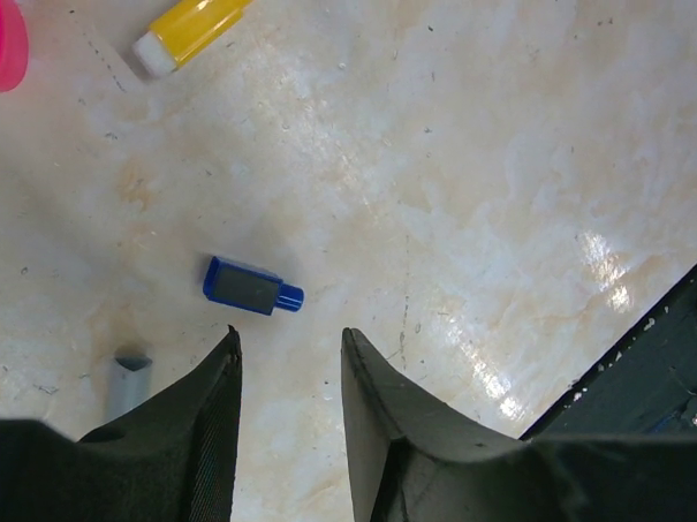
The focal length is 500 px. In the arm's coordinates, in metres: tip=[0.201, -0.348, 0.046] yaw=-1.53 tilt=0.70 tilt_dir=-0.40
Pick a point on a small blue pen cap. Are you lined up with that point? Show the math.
Small blue pen cap: pixel (244, 287)
Going straight down, the gripper lands at: (273, 319)
Offset right in the image ≈ -0.011 m
Offset up in the image ≈ 0.012 m
Image right, in the arm's axes = (cos(yaw), sin(yaw)) = (cos(-1.53), sin(-1.53)) = (0.041, -0.999)
Image up, in the arm's axes = (-sin(yaw), cos(yaw)) = (0.999, 0.041)
Move = offset right × image right + offset up × image up = -0.011 × (0.041, -0.999) + 0.012 × (0.999, 0.041) = (0.012, 0.011) m
New position = tip + move = (0.201, -0.348) + (0.012, 0.011) = (0.213, -0.337) m
Distance to move = √(0.012² + 0.011²) = 0.016 m
Lined up (within 0.02 m)? 0.016 < 0.02, so yes
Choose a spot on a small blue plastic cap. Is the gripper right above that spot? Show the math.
Small blue plastic cap: pixel (292, 294)
Going straight down, the gripper lands at: (273, 319)
Offset right in the image ≈ 0.008 m
Offset up in the image ≈ 0.007 m
Image right, in the arm's axes = (cos(yaw), sin(yaw)) = (cos(-1.53), sin(-1.53)) = (0.041, -0.999)
Image up, in the arm's axes = (-sin(yaw), cos(yaw)) = (0.999, 0.041)
Move = offset right × image right + offset up × image up = 0.008 × (0.041, -0.999) + 0.007 × (0.999, 0.041) = (0.007, -0.008) m
New position = tip + move = (0.201, -0.348) + (0.007, -0.008) = (0.208, -0.356) m
Distance to move = √(0.007² + (-0.008)²) = 0.011 m
Lined up (within 0.02 m)? 0.011 < 0.02, so yes
